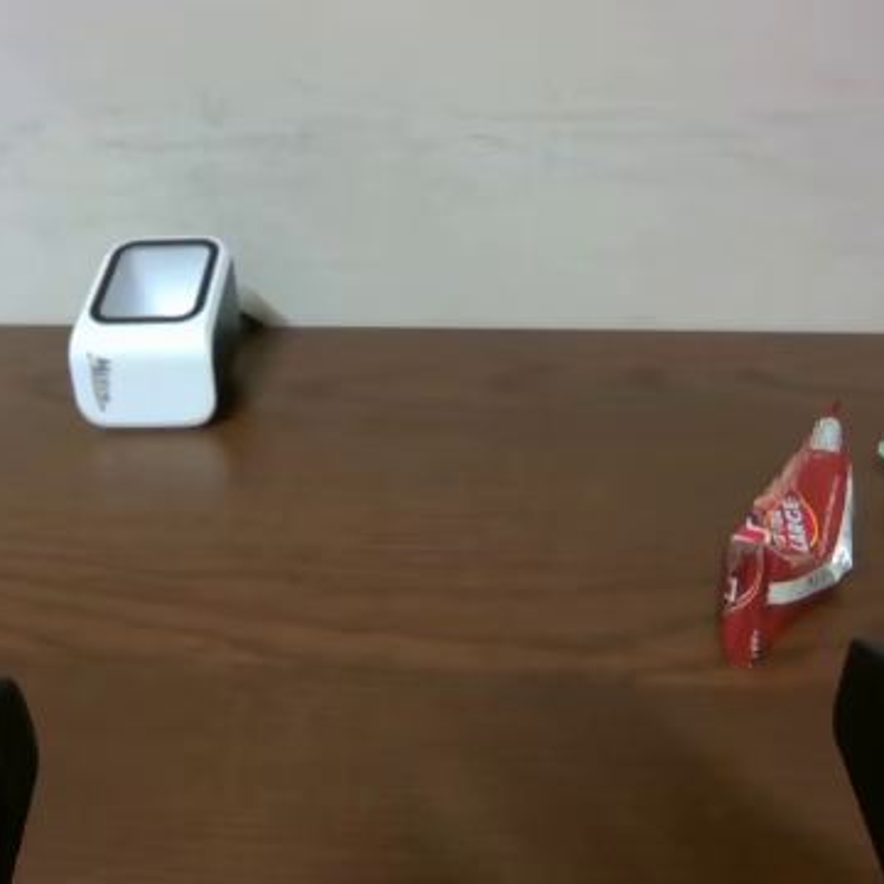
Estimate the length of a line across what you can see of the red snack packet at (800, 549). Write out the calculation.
Real size ≈ 4.7 cm
Edge pixels: (753, 512), (838, 579)
Size in pixels = √((838 - 753)² + (579 - 512)²) = 108 px
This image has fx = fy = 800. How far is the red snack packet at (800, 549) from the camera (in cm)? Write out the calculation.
Depth = focal length · real size / size in pixels = 800 · 4.7 / 108 = 34.8 cm
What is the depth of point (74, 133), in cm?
56.3
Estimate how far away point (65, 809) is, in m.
0.273
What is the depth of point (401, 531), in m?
0.400
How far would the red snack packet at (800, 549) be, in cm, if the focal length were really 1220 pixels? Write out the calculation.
Depth = focal length · real size / size in pixels = 1220 · 4.7 / 108 = 53.1 cm
